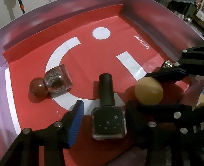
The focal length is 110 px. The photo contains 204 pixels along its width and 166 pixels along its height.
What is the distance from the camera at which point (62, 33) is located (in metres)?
0.172

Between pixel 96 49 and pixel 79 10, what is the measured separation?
0.268 feet

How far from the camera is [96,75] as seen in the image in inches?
5.81

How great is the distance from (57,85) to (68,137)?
0.065m

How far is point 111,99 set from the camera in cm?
11.6

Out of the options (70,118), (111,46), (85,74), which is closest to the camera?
(70,118)

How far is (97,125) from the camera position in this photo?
99 mm

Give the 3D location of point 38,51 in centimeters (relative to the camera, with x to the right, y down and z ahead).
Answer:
(-10.7, -5.0, 15.9)

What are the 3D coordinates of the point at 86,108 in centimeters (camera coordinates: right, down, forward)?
(-1.8, 3.0, 12.7)

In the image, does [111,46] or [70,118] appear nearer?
[70,118]

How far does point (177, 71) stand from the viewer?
0.350 feet

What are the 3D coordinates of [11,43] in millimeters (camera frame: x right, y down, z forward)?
(-152, -61, 129)

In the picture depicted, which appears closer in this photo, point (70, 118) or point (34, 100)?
point (70, 118)

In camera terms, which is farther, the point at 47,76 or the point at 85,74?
the point at 85,74

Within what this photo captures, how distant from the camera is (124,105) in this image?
0.130 metres

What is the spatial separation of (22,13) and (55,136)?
122.9 cm

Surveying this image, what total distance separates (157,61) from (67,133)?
0.529ft

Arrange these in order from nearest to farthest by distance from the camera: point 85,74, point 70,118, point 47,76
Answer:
point 70,118
point 47,76
point 85,74

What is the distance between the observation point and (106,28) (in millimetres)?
188

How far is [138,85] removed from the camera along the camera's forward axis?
125mm

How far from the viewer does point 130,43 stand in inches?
6.92

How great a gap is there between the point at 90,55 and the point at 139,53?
78 mm

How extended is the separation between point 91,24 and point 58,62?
0.324 ft
